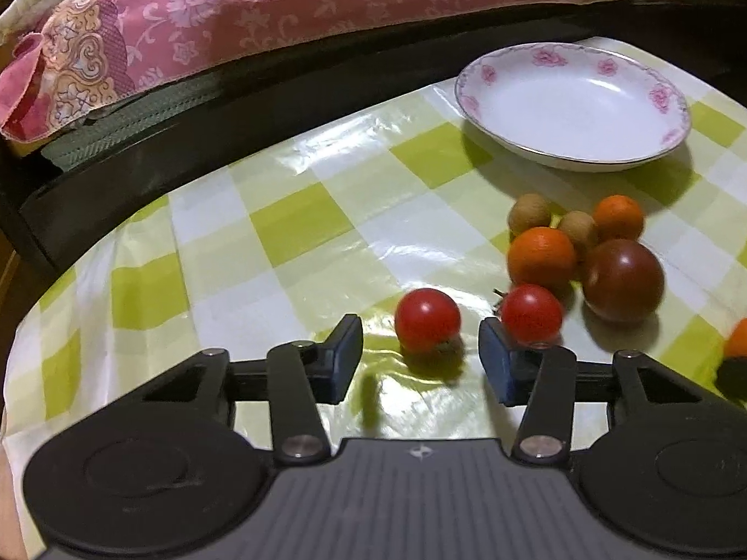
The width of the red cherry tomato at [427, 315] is 28 mm.
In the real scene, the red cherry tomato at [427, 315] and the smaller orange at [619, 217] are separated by 116 mm, point to point.
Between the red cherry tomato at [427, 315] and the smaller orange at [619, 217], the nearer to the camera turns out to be the red cherry tomato.
